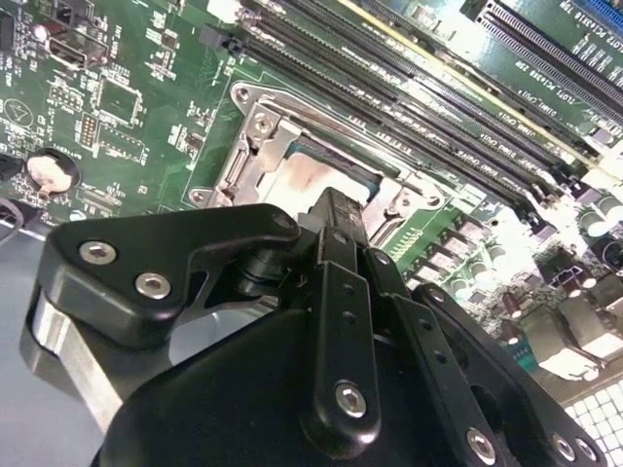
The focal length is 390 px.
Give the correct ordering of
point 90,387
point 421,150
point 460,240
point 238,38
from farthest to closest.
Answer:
point 460,240 > point 421,150 > point 238,38 > point 90,387

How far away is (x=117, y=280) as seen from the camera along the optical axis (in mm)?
68

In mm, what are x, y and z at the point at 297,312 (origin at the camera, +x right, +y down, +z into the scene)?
(-3, 18, 88)

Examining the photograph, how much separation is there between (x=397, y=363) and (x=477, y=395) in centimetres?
2.7

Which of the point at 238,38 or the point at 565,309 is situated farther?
the point at 565,309

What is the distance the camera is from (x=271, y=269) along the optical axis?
108mm

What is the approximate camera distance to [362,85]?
14.7 cm

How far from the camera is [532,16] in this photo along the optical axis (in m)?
0.13

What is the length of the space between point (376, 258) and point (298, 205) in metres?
0.06

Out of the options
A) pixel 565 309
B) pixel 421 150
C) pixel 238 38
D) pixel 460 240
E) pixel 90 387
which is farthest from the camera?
pixel 565 309

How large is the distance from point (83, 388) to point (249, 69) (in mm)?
123

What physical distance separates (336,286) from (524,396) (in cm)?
5.0

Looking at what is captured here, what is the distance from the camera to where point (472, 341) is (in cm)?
10.4

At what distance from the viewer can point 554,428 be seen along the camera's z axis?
0.267ft

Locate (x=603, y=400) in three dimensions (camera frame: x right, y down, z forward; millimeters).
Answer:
(142, 82, 184)

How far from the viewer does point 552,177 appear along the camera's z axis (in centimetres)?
15.6

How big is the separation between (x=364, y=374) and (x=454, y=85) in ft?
0.39

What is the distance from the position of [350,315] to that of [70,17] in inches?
5.92

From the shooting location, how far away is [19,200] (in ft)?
0.66

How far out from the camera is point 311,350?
74 millimetres

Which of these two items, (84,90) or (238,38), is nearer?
(238,38)

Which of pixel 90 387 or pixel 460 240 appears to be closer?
pixel 90 387

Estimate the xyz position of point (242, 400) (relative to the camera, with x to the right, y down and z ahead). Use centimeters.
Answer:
(-1.1, 2.8, 6.3)
